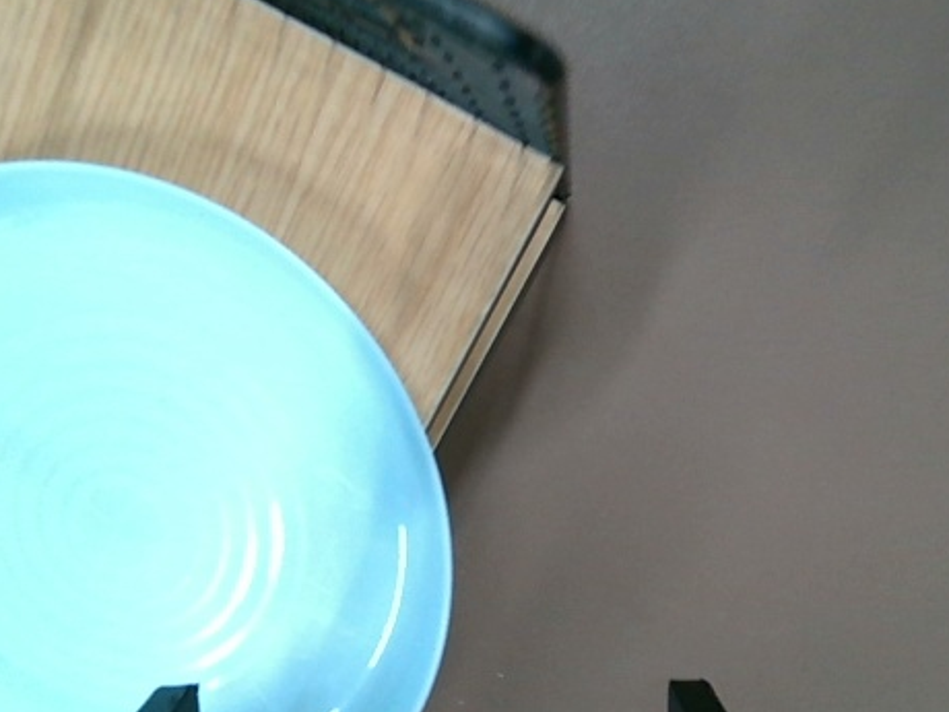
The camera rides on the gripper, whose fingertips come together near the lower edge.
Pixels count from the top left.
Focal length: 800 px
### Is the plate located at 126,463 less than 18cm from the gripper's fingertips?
Yep

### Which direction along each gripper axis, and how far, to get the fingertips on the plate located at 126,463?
8.1cm left, 4.0cm up and 4.6cm forward

